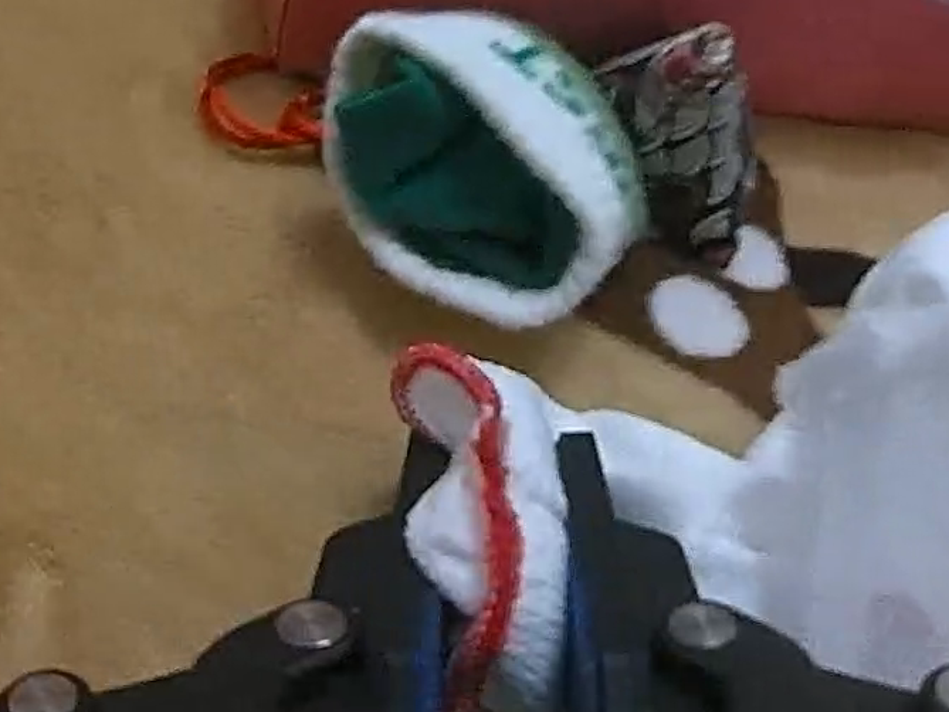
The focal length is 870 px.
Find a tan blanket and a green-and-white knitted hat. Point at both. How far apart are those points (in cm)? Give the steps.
Tan blanket: at (30, 258), depth: about 13.2 cm
Green-and-white knitted hat: at (484, 173), depth: about 14.4 cm
Difference across the image: about 7.8 cm
Depth difference = 14.4 - 13.2 = 1.2 cm
Straight-line distance = sqrt(difference across the image^2 + depth difference^2) = sqrt(7.8^2 + 1.2^2) = 7.9 cm
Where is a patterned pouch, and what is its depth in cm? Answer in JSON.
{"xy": [691, 131], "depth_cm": 16.7}
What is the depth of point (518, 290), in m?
0.142
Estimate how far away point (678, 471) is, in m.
0.118
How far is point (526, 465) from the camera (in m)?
0.100
